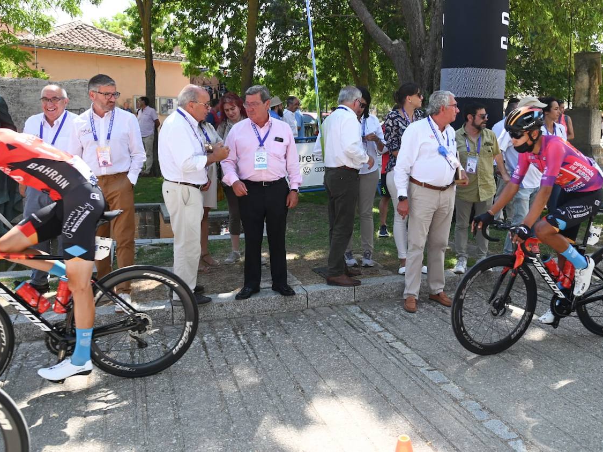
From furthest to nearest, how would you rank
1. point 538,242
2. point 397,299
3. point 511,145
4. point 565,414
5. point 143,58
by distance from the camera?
point 143,58, point 511,145, point 397,299, point 538,242, point 565,414

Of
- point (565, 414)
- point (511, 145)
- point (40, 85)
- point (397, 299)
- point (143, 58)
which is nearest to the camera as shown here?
point (565, 414)

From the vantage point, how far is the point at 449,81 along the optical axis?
9020mm

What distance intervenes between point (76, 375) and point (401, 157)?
3.45m

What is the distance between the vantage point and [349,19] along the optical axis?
2120 centimetres

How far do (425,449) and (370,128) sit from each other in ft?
14.4

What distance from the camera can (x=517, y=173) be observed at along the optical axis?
5.19 meters

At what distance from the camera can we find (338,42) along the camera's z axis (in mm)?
22375

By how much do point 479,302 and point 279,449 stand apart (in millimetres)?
2122

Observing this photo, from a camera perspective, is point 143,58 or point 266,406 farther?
point 143,58

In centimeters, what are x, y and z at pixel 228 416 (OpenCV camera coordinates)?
(-48, 124, 397)

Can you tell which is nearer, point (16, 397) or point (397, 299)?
point (16, 397)

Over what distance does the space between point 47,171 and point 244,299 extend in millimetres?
2483

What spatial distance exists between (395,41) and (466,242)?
18.2 ft

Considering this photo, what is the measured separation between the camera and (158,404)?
13.6 ft

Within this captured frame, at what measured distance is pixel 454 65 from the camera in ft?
29.3

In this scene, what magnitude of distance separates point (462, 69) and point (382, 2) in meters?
11.1

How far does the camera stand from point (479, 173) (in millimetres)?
6947

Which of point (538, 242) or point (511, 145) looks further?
point (511, 145)

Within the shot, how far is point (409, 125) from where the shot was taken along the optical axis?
245 inches

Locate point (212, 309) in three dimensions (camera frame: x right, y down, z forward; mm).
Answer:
(-843, 791, 5808)

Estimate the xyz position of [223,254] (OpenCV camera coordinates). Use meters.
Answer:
(-1.00, 0.36, 7.81)

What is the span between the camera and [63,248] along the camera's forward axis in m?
4.15
